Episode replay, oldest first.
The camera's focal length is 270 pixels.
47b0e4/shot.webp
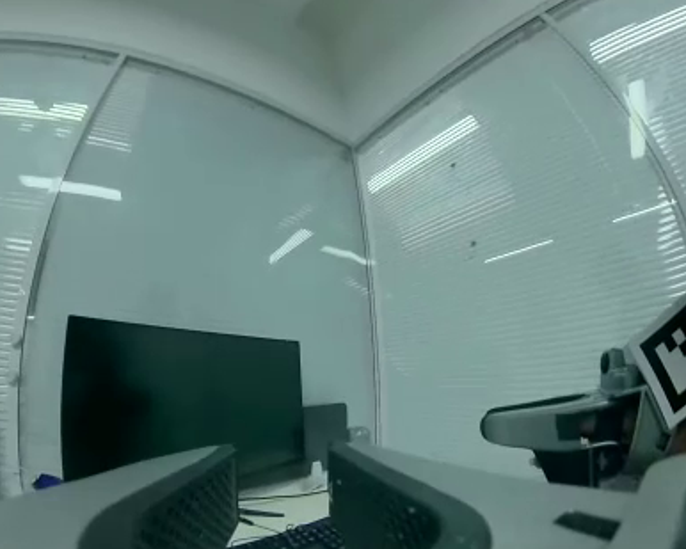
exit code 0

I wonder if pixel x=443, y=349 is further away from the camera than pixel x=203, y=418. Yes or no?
yes
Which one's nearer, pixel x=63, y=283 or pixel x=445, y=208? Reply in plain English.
Pixel x=63, y=283 is closer to the camera.
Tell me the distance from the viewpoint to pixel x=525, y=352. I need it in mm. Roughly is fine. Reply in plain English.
That's 753 mm.
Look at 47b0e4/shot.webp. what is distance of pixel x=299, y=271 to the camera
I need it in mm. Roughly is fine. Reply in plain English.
About 989 mm from the camera.
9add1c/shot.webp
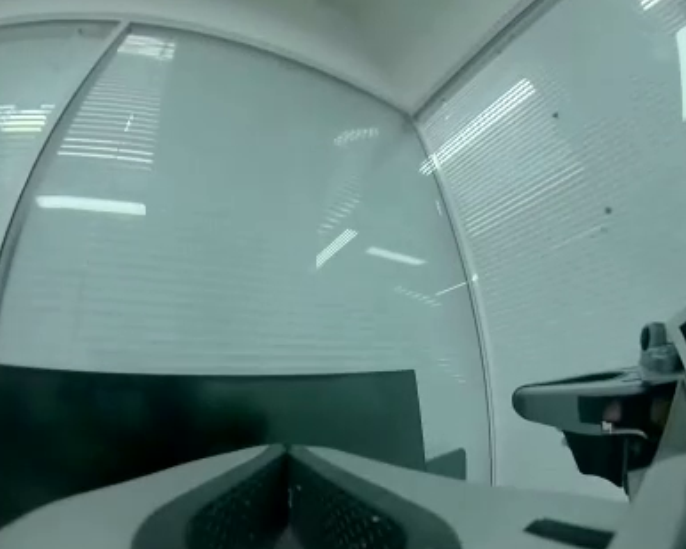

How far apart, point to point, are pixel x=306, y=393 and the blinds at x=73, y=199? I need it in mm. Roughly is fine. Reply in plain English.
It's about 530 mm.
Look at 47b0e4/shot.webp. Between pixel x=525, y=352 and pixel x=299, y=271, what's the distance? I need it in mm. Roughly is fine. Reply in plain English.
Straight line: 800 mm.
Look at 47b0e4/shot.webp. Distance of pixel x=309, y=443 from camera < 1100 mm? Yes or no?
yes
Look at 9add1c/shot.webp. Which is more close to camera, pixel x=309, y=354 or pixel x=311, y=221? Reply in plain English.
Pixel x=309, y=354 is nearer the lens.
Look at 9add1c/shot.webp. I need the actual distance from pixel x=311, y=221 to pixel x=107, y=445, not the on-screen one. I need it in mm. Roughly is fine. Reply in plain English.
My estimate is 566 mm.
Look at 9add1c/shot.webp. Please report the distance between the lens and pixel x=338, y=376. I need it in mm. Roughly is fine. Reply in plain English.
It's about 352 mm away.
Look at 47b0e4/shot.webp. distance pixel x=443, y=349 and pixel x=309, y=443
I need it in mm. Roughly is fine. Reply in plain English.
The distance is about 571 mm.
